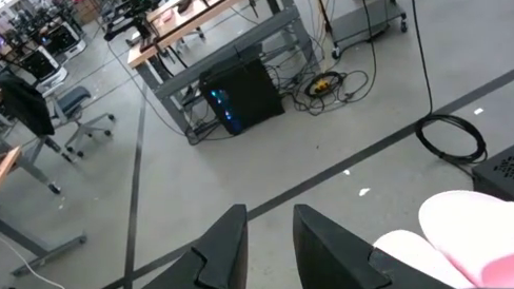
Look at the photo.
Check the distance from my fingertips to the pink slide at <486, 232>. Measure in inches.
13.4 inches
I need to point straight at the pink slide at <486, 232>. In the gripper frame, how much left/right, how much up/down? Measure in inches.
9.6 inches right, then 5.3 inches down
